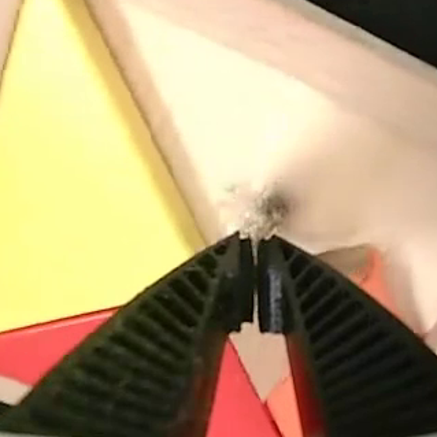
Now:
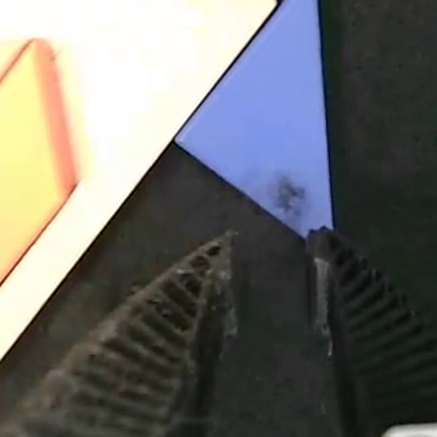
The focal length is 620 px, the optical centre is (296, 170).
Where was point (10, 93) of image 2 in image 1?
hidden
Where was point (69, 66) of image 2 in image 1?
[398, 271]
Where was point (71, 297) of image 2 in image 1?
hidden
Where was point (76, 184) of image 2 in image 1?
hidden
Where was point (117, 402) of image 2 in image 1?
on the gripper
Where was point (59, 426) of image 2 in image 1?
on the gripper
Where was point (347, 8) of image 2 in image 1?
out of view
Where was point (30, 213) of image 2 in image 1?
hidden
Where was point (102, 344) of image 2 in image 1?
on the gripper
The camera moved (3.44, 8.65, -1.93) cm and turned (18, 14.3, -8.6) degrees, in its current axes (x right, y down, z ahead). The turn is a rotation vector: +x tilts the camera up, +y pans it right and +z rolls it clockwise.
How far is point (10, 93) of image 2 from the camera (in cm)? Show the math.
Same point in image 1: hidden, so can't triangulate
Depth ≈ 13.7 cm
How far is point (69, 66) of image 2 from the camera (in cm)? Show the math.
Same point in image 1: (398, 271)
Lens distortion: small
With the camera's turn undone = (398, 271) rotated by (-18, -14.3, 8.6) degrees = (210, 492)
Parallax in y = 492 − 66 = 426 px
Pixels from centre = 492 − 170 = 322 px
Depth = (focal length × move down − pixels from centre × move ahead) ÷ parallax = (620 × 8.65 − 322 × (-1.93)) ÷ 426 = (5363 − (-621.46)) ÷ 426 = 5984.46 ÷ 426 = 14.0 cm
